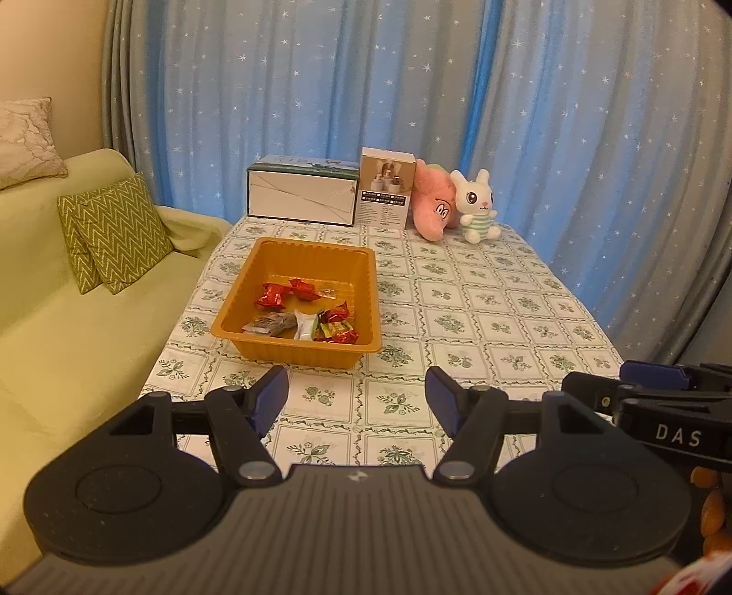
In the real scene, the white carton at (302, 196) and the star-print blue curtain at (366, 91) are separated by 45.9cm, point to point.
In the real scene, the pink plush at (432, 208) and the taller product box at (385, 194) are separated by 12.6cm, point to point.
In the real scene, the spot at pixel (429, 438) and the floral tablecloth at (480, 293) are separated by 37.0cm, point to point.
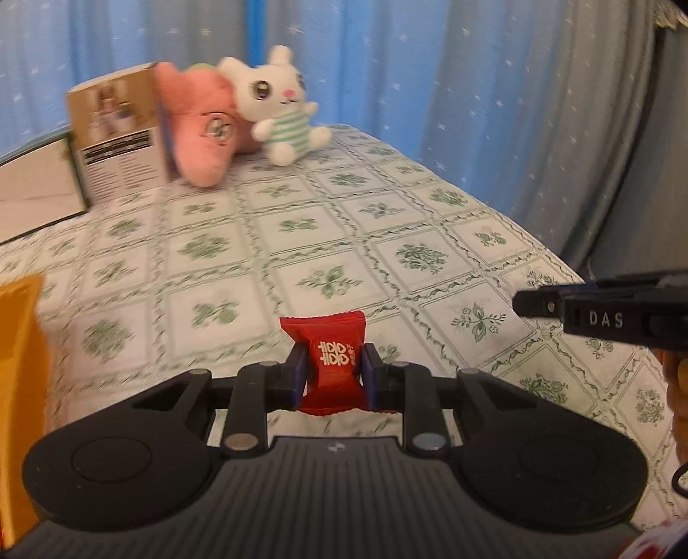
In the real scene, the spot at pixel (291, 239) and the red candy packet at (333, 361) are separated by 19.7cm, point to point.
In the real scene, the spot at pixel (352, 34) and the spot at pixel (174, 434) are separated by 74.9cm, point to point.
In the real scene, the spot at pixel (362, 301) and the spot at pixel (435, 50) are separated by 68.8cm, point to point.
